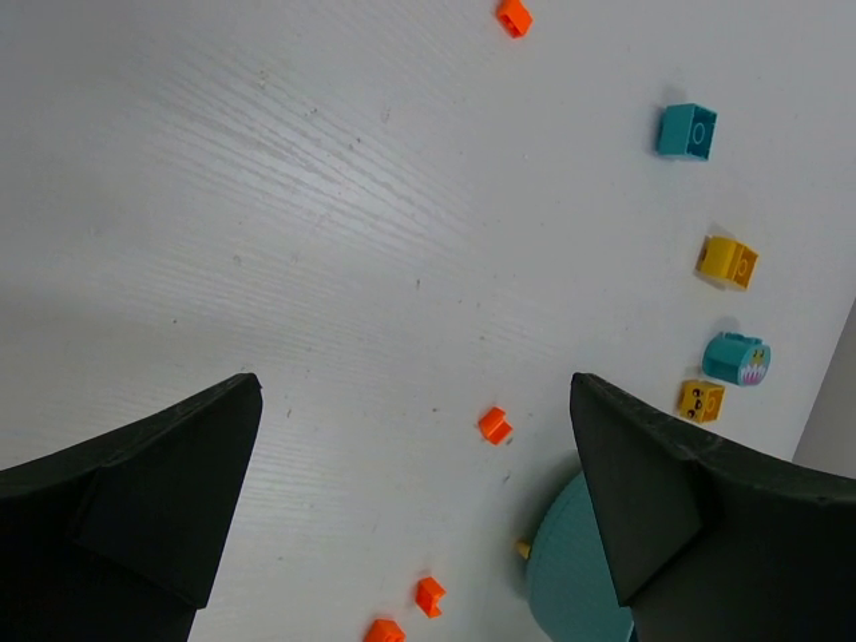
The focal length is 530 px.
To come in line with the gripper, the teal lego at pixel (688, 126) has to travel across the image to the left.
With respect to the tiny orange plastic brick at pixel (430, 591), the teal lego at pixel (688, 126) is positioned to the right in the frame.
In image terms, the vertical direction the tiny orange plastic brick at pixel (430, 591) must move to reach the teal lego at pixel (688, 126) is up.
